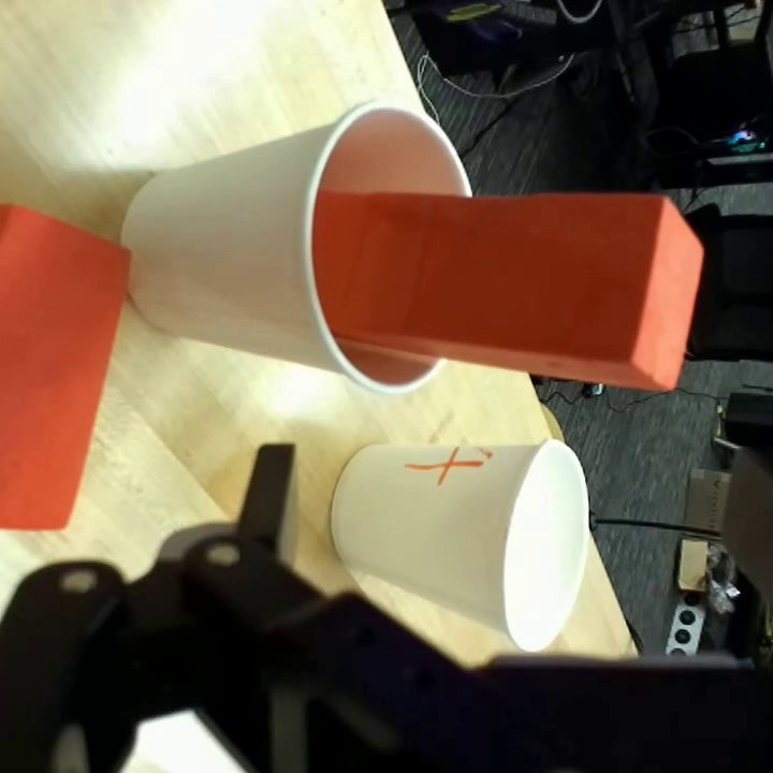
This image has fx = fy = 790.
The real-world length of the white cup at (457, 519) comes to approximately 11.0 cm.
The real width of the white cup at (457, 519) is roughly 6.7 cm.
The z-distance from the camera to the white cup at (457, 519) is 30.0 cm.
